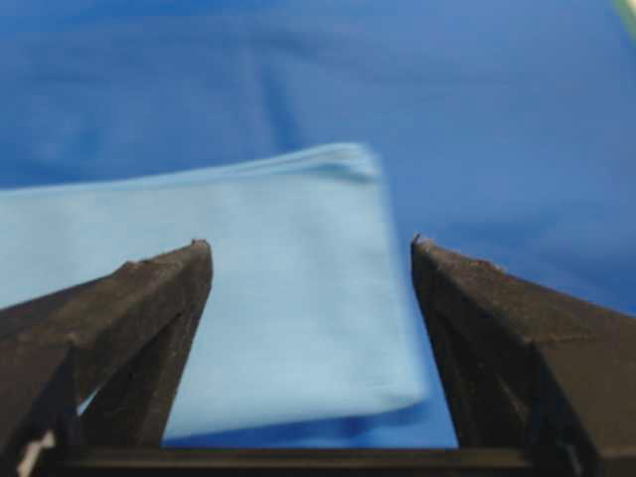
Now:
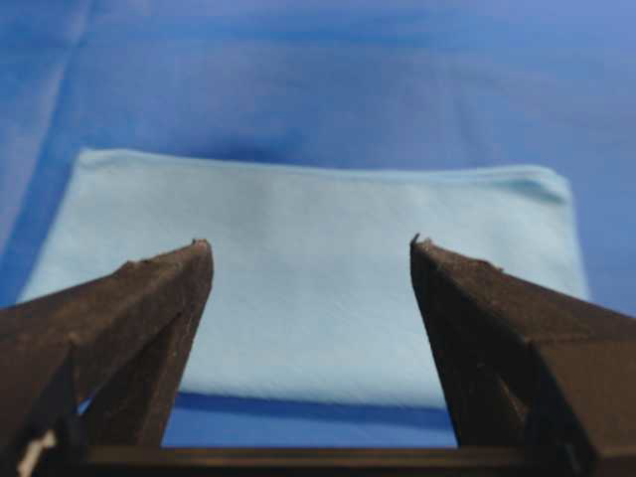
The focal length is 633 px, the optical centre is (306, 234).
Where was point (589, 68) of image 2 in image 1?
[399, 15]
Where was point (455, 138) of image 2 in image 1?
[262, 120]
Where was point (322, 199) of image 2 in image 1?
[125, 214]
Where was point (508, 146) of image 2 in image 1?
[316, 122]
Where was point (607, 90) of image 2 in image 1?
[417, 41]
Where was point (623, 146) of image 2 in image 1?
[432, 106]
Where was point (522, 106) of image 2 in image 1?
[330, 72]
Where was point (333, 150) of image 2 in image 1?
[133, 153]
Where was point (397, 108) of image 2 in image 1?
[200, 92]
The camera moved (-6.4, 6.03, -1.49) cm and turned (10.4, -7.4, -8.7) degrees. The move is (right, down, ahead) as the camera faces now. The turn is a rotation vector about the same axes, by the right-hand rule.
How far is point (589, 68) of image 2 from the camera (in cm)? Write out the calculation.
Match in image 1: (399, 15)
Lens distortion: small
With the camera's turn undone = (399, 15) rotated by (-10.4, 7.4, 8.7) degrees = (502, 155)
Parallax in x = 502 - 589 = -87 px
Pixels from centre = 502 - 306 = 196 px
Depth = (focal length * move right - pixels from centre * move ahead) / parallax = (633 * (-6.4) - 196 * (-1.49)) / (-87) = (-4051.2 - (-292.04)) / (-87) = -3759.16 / (-87) = 43.2 cm
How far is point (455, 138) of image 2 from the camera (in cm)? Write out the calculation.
Match in image 1: (262, 120)
Lens distortion: small
With the camera's turn undone = (262, 120) rotated by (-10.4, 7.4, 8.7) degrees = (353, 237)
Parallax in x = 353 - 455 = -102 px
Pixels from centre = 353 - 306 = 47 px
Depth = (focal length * move right - pixels from centre * move ahead) / parallax = (633 * (-6.4) - 47 * (-1.49)) / (-102) = (-4051.2 - (-70.03)) / (-102) = -3981.17 / (-102) = 39.0 cm
